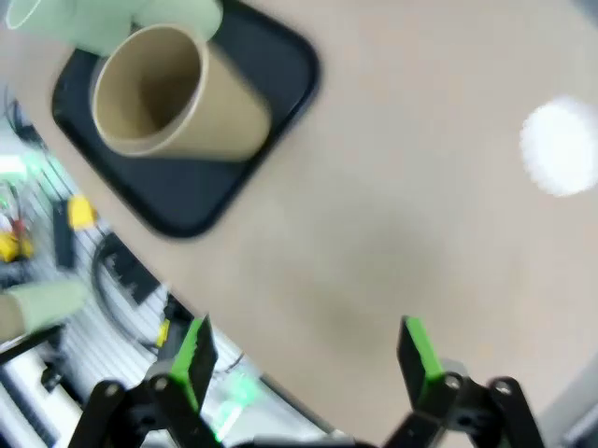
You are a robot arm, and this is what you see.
<question>Which of the spot at pixel (115,328) and the spot at pixel (231,47) is at the front, depth-wise?</question>
<answer>the spot at pixel (231,47)</answer>
<question>I'd like to know the distance between the spot at pixel (115,328) and the spot at pixel (490,343). [millimetres]</question>
<answer>616 mm</answer>
<question>Let me know the depth of the spot at pixel (545,258). [millimetres]</question>
<answer>278 mm</answer>
<question>is the spot at pixel (92,175) more distant from the lens than the spot at pixel (490,343)
Write 1 for yes and 0 for no.</question>
<answer>1</answer>
<question>The spot at pixel (107,298) or the spot at pixel (85,124), which one's closer?</question>
<answer>the spot at pixel (85,124)</answer>
